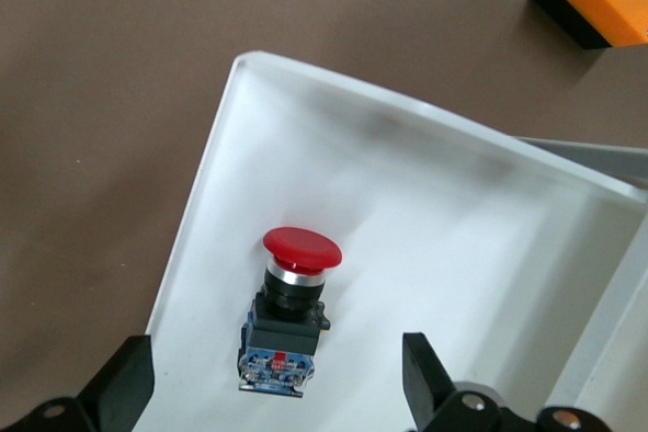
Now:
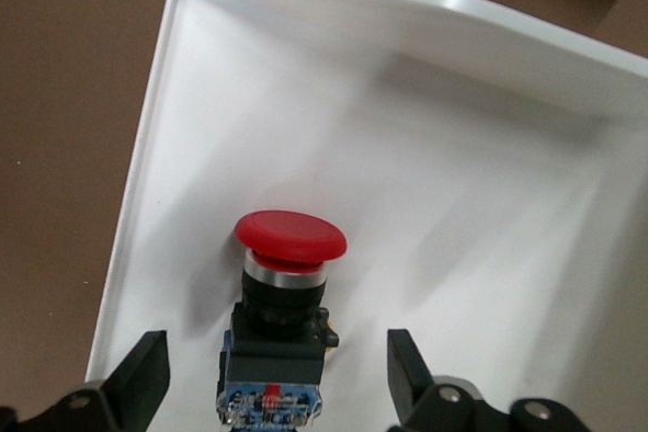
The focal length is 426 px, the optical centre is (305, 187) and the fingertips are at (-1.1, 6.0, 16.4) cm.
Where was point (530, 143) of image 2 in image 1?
[489, 190]
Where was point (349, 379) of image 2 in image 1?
[335, 354]
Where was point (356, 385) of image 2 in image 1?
[341, 358]
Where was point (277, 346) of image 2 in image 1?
[288, 325]
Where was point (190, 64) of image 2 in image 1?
[240, 117]
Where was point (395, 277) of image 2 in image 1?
[378, 284]
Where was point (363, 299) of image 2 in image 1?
[352, 298]
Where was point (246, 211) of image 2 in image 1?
[271, 226]
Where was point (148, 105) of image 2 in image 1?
[208, 148]
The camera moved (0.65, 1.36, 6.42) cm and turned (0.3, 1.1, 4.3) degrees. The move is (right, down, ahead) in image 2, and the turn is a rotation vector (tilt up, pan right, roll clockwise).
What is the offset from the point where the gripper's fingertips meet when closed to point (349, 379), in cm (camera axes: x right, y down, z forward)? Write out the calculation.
In image 1: (335, 354)
Lens distortion: small
Corrected for the turn = (335, 354) rotated by (-0.3, -1.1, -4.3) degrees = (339, 354)
Disparity in y = 354 - 379 = -25 px
Pixels from centre = 354 - 187 = 167 px
Depth = (focal length * move down - pixels from centre * move ahead) / disparity = (426 * 1.36 - 167 * 6.42) / (-25) = (579.36 - 1072.14) / (-25) = -492.78 / (-25) = 19.7 cm
Right of the camera = (x - centre x) * depth / focal length = (349 - 305) * 19.7 / 426 = 2.0 cm
Down from the camera = (y - centre y) * depth / focal length = (379 - 187) * 19.7 / 426 = 8.9 cm
From the fingertips = (right, down, depth) - fingertips = (2.0, 8.9, 19.7) - (-1.1, 6.0, 16.4) = (3.1, 2.9, 3.3) cm
Is that point where the fingertips would close? no
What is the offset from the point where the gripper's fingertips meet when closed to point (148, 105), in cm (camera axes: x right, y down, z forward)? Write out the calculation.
In image 1: (208, 148)
Lens distortion: small
Corrected for the turn = (208, 148) rotated by (-0.3, -1.1, -4.3) degrees = (197, 158)
Disparity in y = 158 - 105 = 53 px
Pixels from centre = 158 - 187 = -29 px
Depth = (focal length * move down - pixels from centre * move ahead) / disparity = (426 * 1.36 - (-29) * 6.42) / 53 = (579.36 - (-186.18)) / 53 = 765.54 / 53 = 14.4 cm
Right of the camera = (x - centre x) * depth / focal length = (148 - 305) * 14.4 / 426 = -5.3 cm
Down from the camera = (y - centre y) * depth / focal length = (105 - 187) * 14.4 / 426 = -2.8 cm
From the fingertips = (right, down, depth) - fingertips = (-5.3, -2.8, 14.4) - (-1.1, 6.0, 16.4) = (-4.2, -8.8, -2.0) cm
Is that point where the fingertips would close? no
